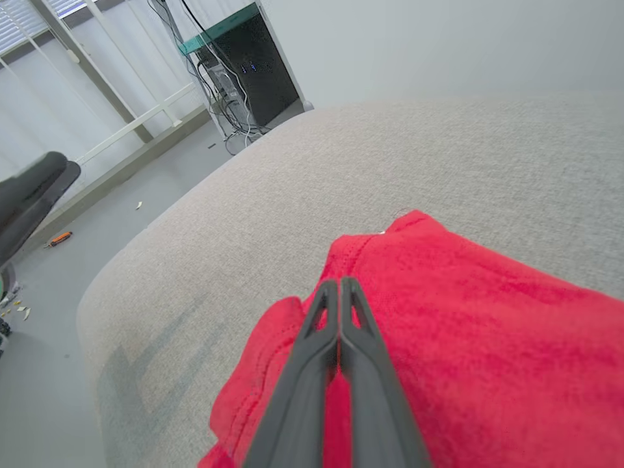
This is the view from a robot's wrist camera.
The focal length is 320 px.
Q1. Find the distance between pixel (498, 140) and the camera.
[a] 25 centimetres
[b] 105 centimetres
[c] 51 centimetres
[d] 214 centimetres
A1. [a]

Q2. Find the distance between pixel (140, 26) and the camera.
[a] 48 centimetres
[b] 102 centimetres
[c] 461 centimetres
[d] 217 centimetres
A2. [d]

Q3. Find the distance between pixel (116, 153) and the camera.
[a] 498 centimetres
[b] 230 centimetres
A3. [b]

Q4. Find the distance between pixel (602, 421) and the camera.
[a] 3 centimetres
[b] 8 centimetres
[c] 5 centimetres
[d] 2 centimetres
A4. [b]

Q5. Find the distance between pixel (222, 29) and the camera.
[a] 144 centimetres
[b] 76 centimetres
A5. [a]

